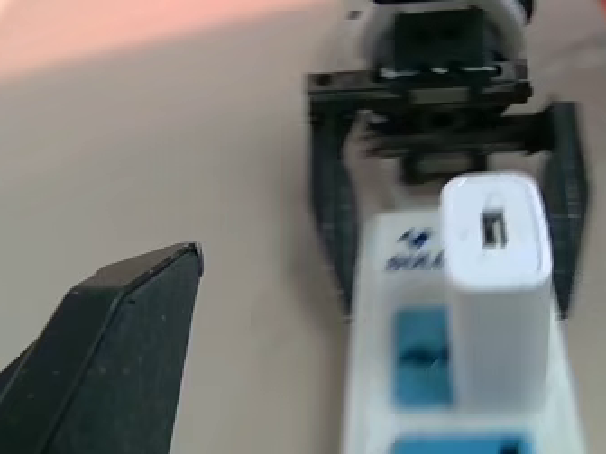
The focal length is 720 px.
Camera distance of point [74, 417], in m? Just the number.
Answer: 0.066
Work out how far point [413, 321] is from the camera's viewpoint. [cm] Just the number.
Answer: 20.3
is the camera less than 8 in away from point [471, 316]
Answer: Yes.
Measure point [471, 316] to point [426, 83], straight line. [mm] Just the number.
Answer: 113
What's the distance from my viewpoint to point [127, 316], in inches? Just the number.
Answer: 3.1
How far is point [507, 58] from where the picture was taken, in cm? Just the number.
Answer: 25.4
